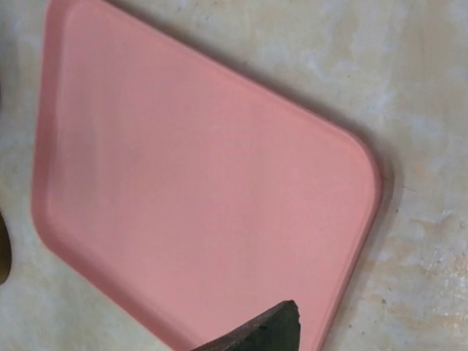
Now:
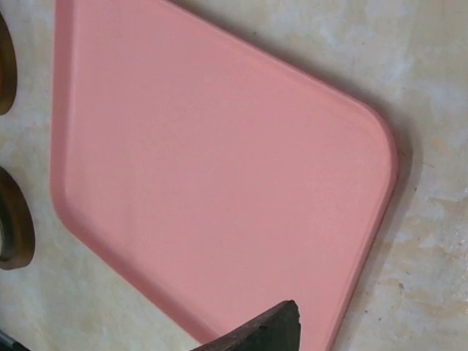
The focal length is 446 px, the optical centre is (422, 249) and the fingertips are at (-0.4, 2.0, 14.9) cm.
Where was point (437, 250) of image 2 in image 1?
[418, 268]
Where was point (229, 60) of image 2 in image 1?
[218, 87]
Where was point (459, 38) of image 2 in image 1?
[436, 74]
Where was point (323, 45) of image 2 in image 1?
[311, 77]
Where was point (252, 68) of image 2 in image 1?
[240, 95]
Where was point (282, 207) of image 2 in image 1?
[269, 226]
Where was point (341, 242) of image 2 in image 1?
[326, 260]
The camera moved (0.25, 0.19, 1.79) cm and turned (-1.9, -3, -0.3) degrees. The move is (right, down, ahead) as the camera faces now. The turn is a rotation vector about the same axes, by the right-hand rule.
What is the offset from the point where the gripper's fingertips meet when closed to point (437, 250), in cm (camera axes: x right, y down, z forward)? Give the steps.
In image 1: (418, 268)
Lens distortion: small
With the camera's turn undone = (418, 268) rotated by (1.9, 3, 0.3) degrees = (441, 253)
Parallax in x = 441 - 437 = 4 px, too small to triangulate
Depth: about 24.7 cm
Right of the camera = (x - centre x) * depth / focal length = (437 - 422) * 24.7 / 446 = 0.8 cm
Down from the camera = (y - centre y) * depth / focal length = (250 - 249) * 24.7 / 446 = 0.1 cm
Offset = (right, down, depth) - fingertips = (0.8, 0.1, 24.7) - (-0.4, 2.0, 14.9) = (1.2, -1.9, 9.8) cm
If I closed now, would that point be between the fingertips? no
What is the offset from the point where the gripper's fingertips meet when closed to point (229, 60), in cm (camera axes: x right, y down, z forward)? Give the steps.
In image 1: (218, 87)
Lens distortion: small
With the camera's turn undone = (218, 87) rotated by (1.9, 3, 0.3) degrees = (244, 73)
Parallax in x = 244 - 229 = 15 px
Pixels from centre = 244 - 422 = -178 px
Depth = (focal length * move right - pixels from centre * move ahead) / parallax = (446 * 0.25 - (-178) * 1.79) / 15 = (111.5 - (-318.62)) / 15 = 430.12 / 15 = 28.7 cm
Right of the camera: about -12.6 cm
Down from the camera: about -12.3 cm
Offset = (right, down, depth) - fingertips = (-12.6, -12.3, 28.7) - (-0.4, 2.0, 14.9) = (-12.2, -14.3, 13.8) cm
If I closed now, would that point be between the fingertips? no
